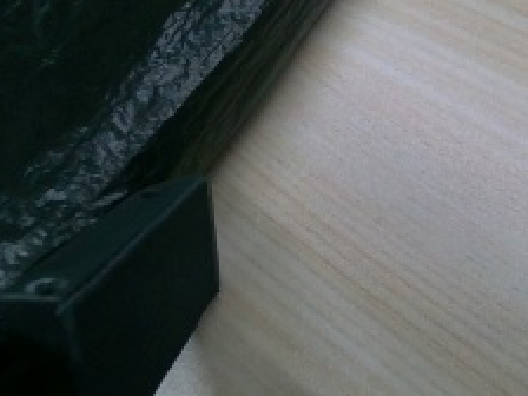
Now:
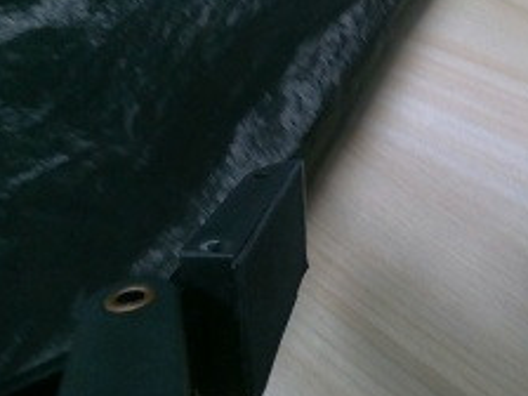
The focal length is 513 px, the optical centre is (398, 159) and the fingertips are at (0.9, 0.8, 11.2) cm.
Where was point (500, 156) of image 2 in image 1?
[472, 81]
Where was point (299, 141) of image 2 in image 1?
[229, 55]
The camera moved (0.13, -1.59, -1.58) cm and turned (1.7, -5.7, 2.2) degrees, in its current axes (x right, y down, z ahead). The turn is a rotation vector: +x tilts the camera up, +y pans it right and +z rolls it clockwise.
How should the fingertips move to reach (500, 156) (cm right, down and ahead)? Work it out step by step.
Same point in image 1: (472, 81)
Lens distortion: small
With the camera's turn undone = (472, 81) rotated by (-1.7, 5.7, -2.2) degrees = (522, 91)
Shift in y = 91 - 156 = -65 px
Pixels from centre = 91 - 159 = -68 px
Depth = (focal length * move down - pixels from centre * move ahead) / shift = (513 * (-1.59) - (-68) * (-1.58)) / (-65) = (-815.67 - 107.44) / (-65) = -923.11 / (-65) = 14.2 cm
Right of the camera = (x - centre x) * depth / focal length = (500 - 398) * 14.2 / 513 = 2.8 cm
Down from the camera = (y - centre y) * depth / focal length = (156 - 159) * 14.2 / 513 = -0.1 cm
Offset = (right, down, depth) - fingertips = (2.8, -0.1, 14.2) - (0.9, 0.8, 11.2) = (1.9, -0.9, 3.0) cm
If I closed now, would that point be between the fingertips? no
